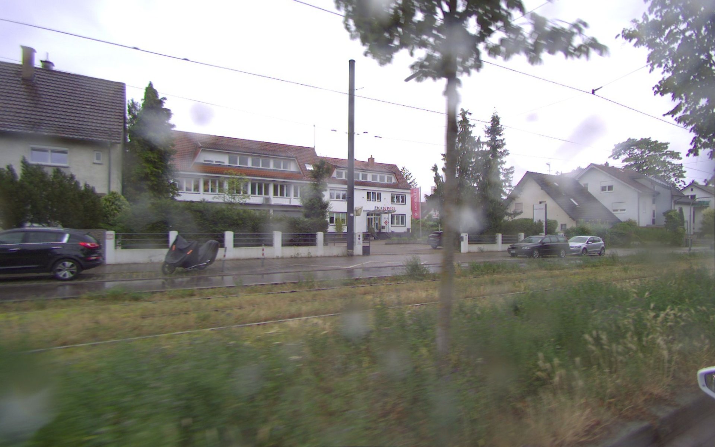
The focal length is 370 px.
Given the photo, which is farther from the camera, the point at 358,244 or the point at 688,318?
the point at 358,244

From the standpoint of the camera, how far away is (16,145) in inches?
718

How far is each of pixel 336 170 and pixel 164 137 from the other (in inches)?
1247

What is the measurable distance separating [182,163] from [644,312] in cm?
4316

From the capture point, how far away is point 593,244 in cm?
2710

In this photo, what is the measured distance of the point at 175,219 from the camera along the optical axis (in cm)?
1778

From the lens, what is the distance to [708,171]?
6609 mm

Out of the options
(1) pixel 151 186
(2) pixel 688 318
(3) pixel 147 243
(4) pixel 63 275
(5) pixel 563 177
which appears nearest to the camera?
(2) pixel 688 318

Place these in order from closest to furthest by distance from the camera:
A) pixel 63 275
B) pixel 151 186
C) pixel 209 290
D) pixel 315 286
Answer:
1. pixel 209 290
2. pixel 315 286
3. pixel 63 275
4. pixel 151 186

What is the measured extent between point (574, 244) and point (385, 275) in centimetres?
2050

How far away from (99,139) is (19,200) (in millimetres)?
6988

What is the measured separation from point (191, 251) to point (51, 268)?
13.5ft

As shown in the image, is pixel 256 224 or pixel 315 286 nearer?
pixel 315 286

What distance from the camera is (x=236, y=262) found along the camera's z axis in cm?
1871

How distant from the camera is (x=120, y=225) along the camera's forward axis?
17931mm

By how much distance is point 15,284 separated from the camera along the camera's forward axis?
11.0 meters

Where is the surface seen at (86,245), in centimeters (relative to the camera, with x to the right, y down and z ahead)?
(-917, 61, 1228)

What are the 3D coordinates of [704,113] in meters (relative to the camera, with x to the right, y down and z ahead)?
(6.00, -1.90, 6.39)

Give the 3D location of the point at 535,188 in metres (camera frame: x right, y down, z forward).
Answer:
(22.34, -4.64, 46.82)

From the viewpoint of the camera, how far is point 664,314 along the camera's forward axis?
13.9 ft

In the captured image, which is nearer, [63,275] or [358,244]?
[63,275]

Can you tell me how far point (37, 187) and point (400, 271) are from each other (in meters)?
14.5

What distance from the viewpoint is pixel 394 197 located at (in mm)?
54776
